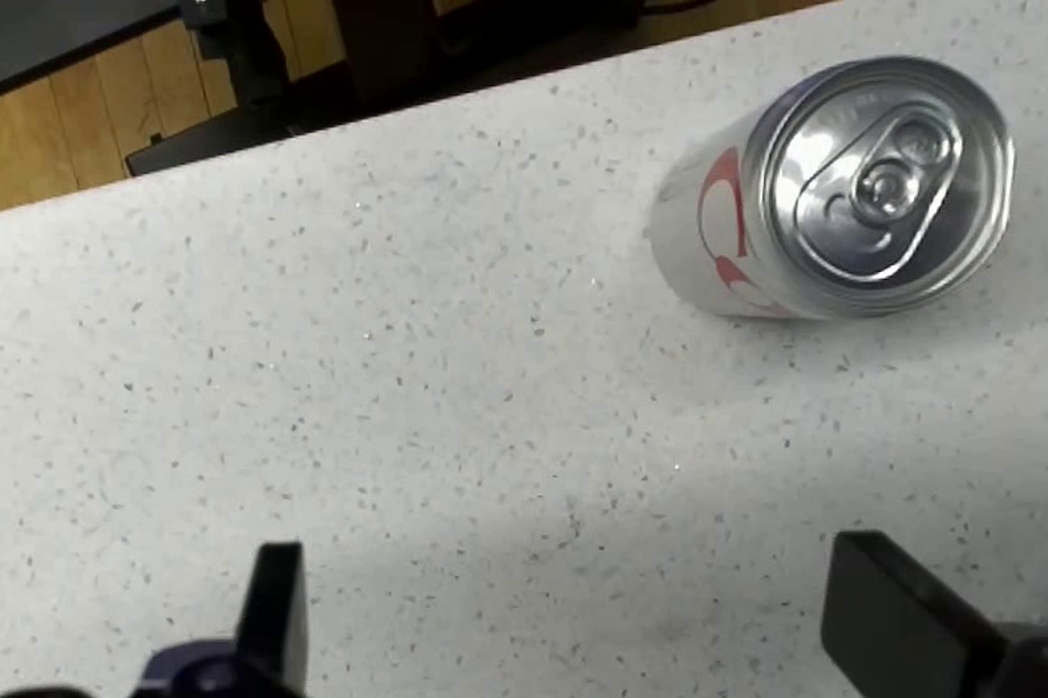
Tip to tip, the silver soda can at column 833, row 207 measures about 10.0 cm.
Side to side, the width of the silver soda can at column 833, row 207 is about 5.3 cm.
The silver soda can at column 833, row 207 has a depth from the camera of 21.2 cm.
